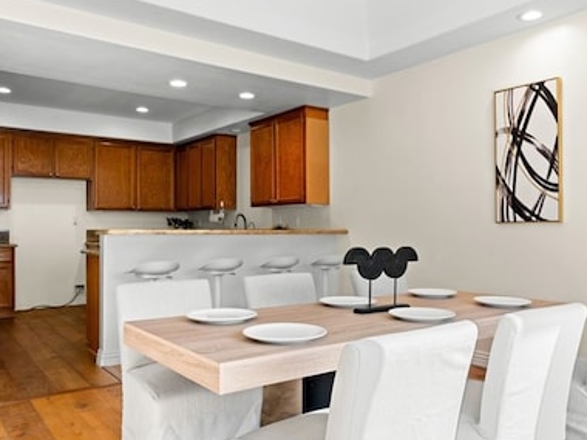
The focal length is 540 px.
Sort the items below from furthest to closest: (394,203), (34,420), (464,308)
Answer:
(394,203) → (34,420) → (464,308)

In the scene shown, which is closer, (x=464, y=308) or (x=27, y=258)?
(x=464, y=308)

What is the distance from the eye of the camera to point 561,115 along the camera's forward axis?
352 cm

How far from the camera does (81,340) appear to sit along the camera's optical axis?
5.09 meters

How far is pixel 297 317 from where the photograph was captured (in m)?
2.22

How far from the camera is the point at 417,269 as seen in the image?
4588 mm

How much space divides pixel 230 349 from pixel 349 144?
4003mm

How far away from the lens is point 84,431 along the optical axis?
281cm

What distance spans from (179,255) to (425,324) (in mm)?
3053

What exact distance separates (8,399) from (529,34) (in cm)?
418

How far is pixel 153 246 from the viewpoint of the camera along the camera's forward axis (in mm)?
4575

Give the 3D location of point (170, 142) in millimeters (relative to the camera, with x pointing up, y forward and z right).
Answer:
(1129, 7974, -1782)

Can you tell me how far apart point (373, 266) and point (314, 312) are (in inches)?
13.4

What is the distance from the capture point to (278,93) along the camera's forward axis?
506 centimetres

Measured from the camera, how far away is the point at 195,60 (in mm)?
4097

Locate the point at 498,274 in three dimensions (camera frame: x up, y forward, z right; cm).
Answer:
(-41, 396, 154)

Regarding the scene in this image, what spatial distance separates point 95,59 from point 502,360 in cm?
370

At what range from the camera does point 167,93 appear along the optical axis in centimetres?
521

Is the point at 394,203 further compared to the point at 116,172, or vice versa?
the point at 116,172

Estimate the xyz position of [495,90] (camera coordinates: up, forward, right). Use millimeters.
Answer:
(974, 3968, 1517)

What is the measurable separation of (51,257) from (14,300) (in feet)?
2.35

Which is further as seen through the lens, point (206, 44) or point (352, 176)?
point (352, 176)

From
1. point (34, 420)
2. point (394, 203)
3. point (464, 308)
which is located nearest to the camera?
point (464, 308)
